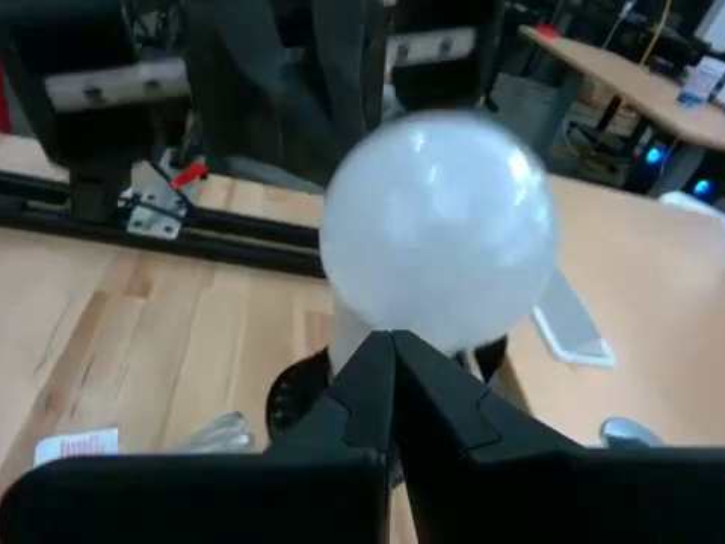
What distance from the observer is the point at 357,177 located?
0.129 m

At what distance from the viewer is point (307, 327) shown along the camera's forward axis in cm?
47.8

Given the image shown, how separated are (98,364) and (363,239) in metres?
0.341

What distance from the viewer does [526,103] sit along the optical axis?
3.618m

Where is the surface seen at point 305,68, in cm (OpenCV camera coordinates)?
(-2.0, -7.2, 17.4)

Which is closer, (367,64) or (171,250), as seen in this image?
(367,64)

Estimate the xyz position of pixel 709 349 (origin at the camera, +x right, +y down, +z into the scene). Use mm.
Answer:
(451, 101, 639)

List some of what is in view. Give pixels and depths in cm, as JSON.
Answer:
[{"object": "globe", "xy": [438, 241], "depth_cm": 12.2}]

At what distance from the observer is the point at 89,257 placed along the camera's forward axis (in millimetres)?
472

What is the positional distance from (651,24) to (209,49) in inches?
159.30

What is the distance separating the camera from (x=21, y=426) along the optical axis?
0.329 m

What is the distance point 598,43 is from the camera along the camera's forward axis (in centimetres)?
346.4

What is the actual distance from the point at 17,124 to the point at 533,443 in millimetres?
2439

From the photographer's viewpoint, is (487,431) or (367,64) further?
(367,64)

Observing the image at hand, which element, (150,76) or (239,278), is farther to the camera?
(239,278)

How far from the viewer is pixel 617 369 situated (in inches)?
21.72

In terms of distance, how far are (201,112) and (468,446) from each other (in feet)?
0.545

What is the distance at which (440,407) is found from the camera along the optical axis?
7.1cm
